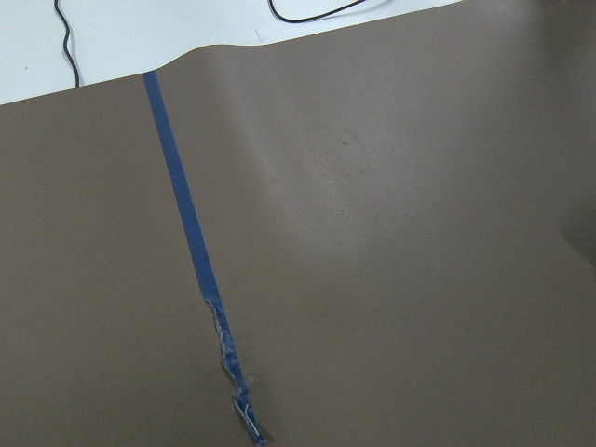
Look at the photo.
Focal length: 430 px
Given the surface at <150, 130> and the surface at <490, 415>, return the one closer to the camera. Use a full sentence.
Of the surface at <150, 130> and the surface at <490, 415>, the shallower in depth is the surface at <490, 415>.
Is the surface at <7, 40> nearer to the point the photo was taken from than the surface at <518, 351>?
nope
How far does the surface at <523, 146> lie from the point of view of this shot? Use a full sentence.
Relative to the camera, the surface at <523, 146> sits at a depth of 321 millimeters.
